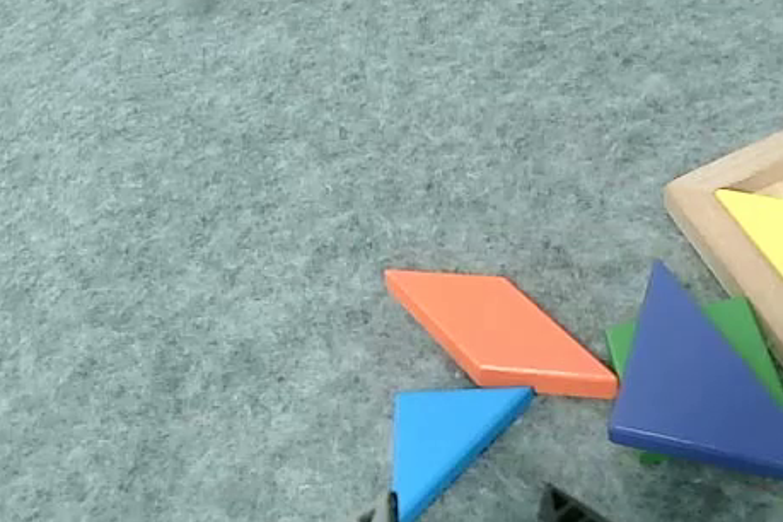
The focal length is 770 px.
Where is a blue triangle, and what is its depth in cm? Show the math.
Position in the image: (693, 401)
Endpoints: (653, 450), (749, 371)
Span in the image = sqrt((749 - 653)^2 + (450 - 371)^2) = 124 px
Real span ≈ 2.7 cm
Depth = focal length * real span / span in the image = 770 * 2.7 / 124 = 16.8 cm
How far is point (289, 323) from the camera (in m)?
0.202
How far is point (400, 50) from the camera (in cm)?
24.1
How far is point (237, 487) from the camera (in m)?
0.181
